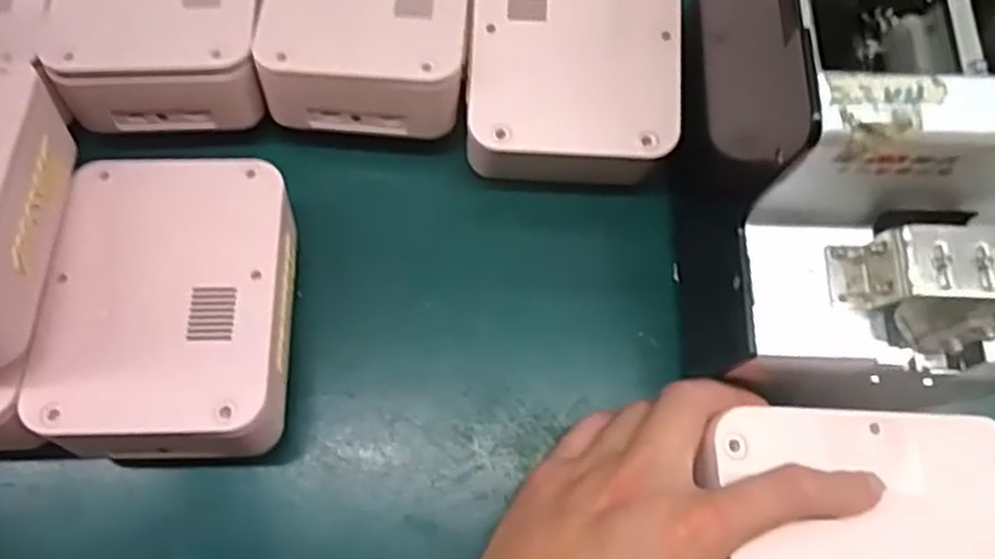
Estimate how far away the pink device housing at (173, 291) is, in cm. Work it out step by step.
Edge pixels: (156, 160), (156, 460)
Physical size ≈ 13.5 cm
Size in the image = 460 - 160 = 300 px
Focal length ≈ 750 px
Depth = focal length * physical size / size in the image = 750 * 13.5 / 300 = 33.8 cm
